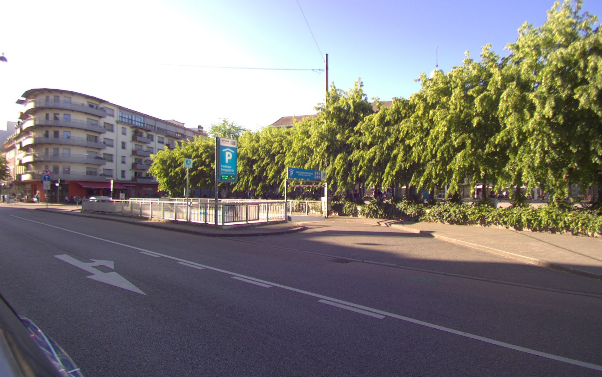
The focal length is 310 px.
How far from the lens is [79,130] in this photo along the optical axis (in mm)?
53477

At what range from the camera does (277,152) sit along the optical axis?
26.7m

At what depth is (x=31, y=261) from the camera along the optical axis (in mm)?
6988

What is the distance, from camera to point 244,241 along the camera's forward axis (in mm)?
11059

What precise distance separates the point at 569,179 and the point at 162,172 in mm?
34706

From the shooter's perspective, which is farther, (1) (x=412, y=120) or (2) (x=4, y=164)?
(2) (x=4, y=164)

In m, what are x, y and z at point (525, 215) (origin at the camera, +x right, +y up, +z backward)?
(8.77, -1.04, -11.94)

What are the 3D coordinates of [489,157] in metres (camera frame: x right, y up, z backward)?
(7.87, 1.19, -12.73)

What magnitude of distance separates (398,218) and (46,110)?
2304 inches

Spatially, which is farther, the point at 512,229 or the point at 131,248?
the point at 512,229

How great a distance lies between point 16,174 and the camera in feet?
215

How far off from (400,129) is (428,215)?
4417 millimetres

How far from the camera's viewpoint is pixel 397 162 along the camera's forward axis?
52.9 ft

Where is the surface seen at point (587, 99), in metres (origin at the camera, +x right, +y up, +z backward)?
(8.65, 2.53, -9.29)

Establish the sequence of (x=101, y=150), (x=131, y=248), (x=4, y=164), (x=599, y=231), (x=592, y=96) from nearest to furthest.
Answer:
(x=131, y=248) → (x=592, y=96) → (x=599, y=231) → (x=101, y=150) → (x=4, y=164)

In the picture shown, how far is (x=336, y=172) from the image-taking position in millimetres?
18916

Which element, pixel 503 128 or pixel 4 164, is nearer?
pixel 503 128

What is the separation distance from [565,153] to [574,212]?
7.00ft

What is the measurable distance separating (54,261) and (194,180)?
89.2 feet

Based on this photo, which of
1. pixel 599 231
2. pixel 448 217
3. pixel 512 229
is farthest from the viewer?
pixel 448 217

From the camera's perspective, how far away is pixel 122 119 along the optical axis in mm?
61928

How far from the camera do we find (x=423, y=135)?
601 inches

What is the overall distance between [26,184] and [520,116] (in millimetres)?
75677
